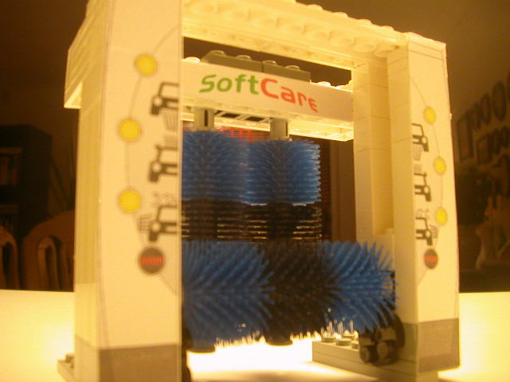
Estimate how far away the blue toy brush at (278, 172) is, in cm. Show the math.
Edge pixels: (247, 172), (320, 172)
Real span parallel to the image plane ~ 2.2 cm
Span in pixels = 320 - 247 = 73 px
Focal length ~ 540 px
Depth = focal length * real span / span in pixels = 540 * 2.2 / 73 = 16.3 cm
